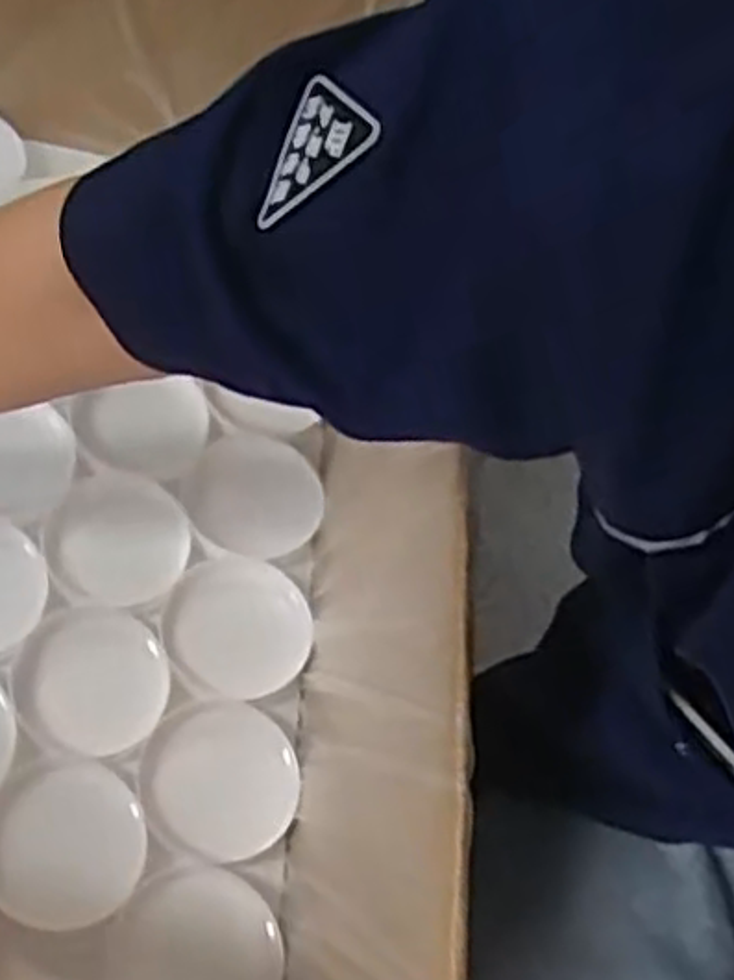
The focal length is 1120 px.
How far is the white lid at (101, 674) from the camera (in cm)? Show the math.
Edges: (12, 683), (171, 683)
Actual size ≈ 7.8 cm
Size in pixels = 171 - 12 = 159 px
Depth = focal length · actual size / size in pixels = 1120 · 7.8 / 159 = 54.9 cm
